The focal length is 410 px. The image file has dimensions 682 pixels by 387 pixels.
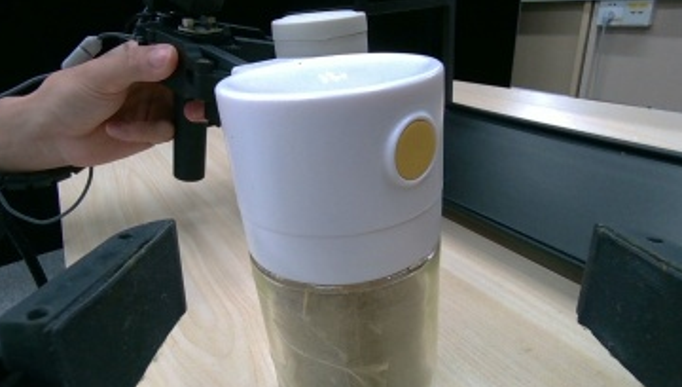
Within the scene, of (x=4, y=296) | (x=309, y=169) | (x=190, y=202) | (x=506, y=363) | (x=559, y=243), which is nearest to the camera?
(x=309, y=169)

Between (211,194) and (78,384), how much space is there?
328 mm

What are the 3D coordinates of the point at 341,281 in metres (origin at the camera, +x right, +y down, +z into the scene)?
(0.000, 0.024, 0.112)

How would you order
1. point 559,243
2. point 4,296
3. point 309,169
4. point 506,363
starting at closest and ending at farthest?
point 309,169 → point 506,363 → point 559,243 → point 4,296

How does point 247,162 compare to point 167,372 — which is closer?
point 247,162

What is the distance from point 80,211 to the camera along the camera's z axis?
1.198ft

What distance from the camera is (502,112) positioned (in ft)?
1.705

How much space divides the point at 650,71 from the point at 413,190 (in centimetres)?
169.5

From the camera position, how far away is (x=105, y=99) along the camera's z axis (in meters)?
0.279

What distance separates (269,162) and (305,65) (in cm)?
4.3

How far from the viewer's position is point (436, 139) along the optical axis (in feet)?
0.349

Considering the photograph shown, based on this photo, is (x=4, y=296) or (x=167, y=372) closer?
(x=167, y=372)

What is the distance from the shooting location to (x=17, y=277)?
1.338 m

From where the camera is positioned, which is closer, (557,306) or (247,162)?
(247,162)

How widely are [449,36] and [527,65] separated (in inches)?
56.46

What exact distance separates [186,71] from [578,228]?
10.88 inches

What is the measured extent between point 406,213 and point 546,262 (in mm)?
171

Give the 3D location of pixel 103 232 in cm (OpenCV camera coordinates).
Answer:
(-18.9, 3.1, 32.5)

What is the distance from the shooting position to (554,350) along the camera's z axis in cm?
18.3

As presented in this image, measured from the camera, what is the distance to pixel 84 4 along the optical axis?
1.069 metres

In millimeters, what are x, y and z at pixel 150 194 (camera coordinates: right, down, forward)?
(-180, 1, 387)

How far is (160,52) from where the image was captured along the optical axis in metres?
0.266

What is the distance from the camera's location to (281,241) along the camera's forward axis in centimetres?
11.1
